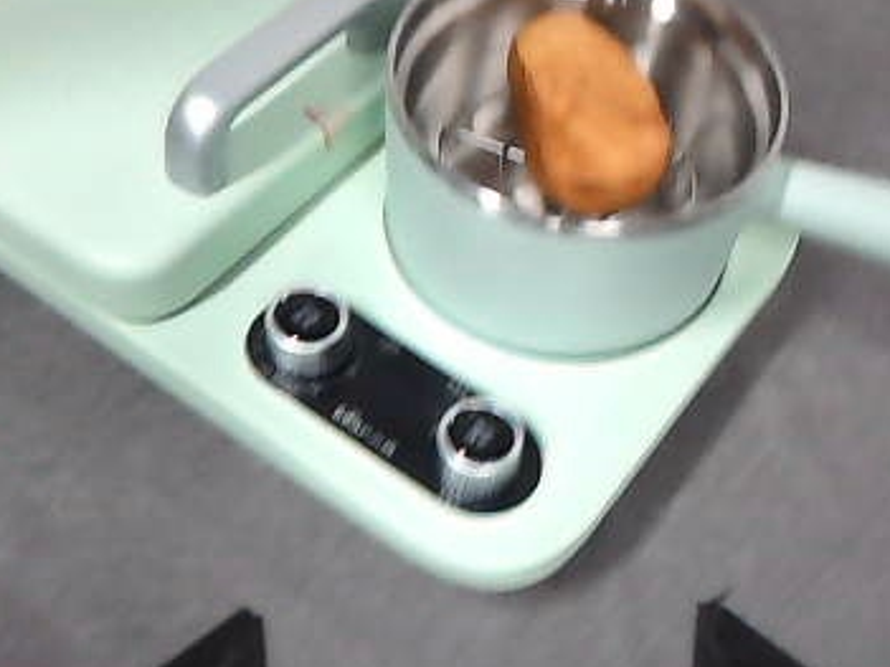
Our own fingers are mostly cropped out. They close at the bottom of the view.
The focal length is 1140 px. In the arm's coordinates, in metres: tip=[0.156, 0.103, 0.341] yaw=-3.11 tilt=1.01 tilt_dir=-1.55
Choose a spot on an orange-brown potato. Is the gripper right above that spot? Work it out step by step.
Orange-brown potato: at (589, 112)
Where the gripper would land: below the image
Offset right in the image ≈ 0.046 m
Offset up in the image ≈ 0.290 m
Image right, in the arm's axes = (cos(yaw), sin(yaw)) = (cos(-3.11), sin(-3.11)) = (-1.000, -0.032)
Image up, in the arm's axes = (-sin(yaw), cos(yaw)) = (0.032, -1.000)
Move = offset right × image right + offset up × image up = 0.046 × (-1.000, -0.032) + 0.290 × (0.032, -1.000) = (-0.037, -0.291) m
New position = tip + move = (0.156, 0.103) + (-0.037, -0.291) = (0.119, -0.188) m
Distance to move = √((-0.037)² + (-0.291)²) = 0.293 m
Lined up (within 0.02 m)? 0.293 ≥ 0.02, so no
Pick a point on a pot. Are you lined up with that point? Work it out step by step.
Pot: at (579, 237)
Where the gripper would land: below the image
Offset right in the image ≈ 0.040 m
Offset up in the image ≈ 0.230 m
Image right, in the arm's axes = (cos(yaw), sin(yaw)) = (cos(-3.11), sin(-3.11)) = (-1.000, -0.032)
Image up, in the arm's axes = (-sin(yaw), cos(yaw)) = (0.032, -1.000)
Move = offset right × image right + offset up × image up = 0.040 × (-1.000, -0.032) + 0.230 × (0.032, -1.000) = (-0.033, -0.231) m
New position = tip + move = (0.156, 0.103) + (-0.033, -0.231) = (0.123, -0.128) m
Distance to move = √((-0.033)² + (-0.231)²) = 0.233 m
Lined up (within 0.02 m)? 0.233 ≥ 0.02, so no
